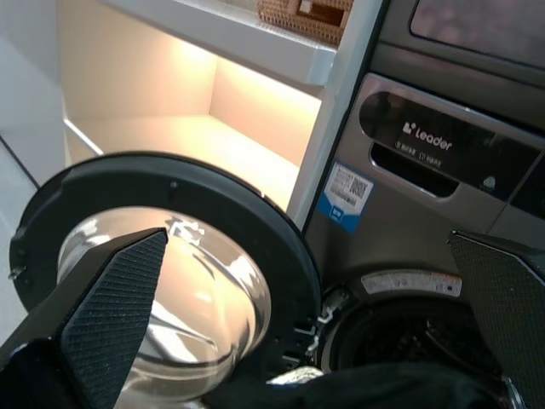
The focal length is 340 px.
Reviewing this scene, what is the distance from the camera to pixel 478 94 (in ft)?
0.99

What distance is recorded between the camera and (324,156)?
416mm

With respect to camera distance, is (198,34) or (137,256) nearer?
(137,256)

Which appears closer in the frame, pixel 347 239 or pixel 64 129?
pixel 347 239

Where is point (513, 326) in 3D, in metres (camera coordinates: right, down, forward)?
(0.060, 0.029, 0.081)

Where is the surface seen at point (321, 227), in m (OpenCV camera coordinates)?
(0.069, 0.025, 0.457)

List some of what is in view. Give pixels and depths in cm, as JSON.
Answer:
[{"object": "small brown wicker basket", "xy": [302, 13], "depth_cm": 53.2}]

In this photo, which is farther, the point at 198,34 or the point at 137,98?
the point at 137,98

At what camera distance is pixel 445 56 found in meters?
0.31

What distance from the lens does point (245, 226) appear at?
15.41 inches

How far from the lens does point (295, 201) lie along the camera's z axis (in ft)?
1.47

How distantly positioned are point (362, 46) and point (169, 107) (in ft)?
2.90

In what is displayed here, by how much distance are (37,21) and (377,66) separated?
885mm

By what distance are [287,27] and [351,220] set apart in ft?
1.12

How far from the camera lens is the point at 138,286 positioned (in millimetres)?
92

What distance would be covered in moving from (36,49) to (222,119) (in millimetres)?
571

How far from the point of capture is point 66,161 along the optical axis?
2.997 ft

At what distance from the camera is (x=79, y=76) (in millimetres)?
861
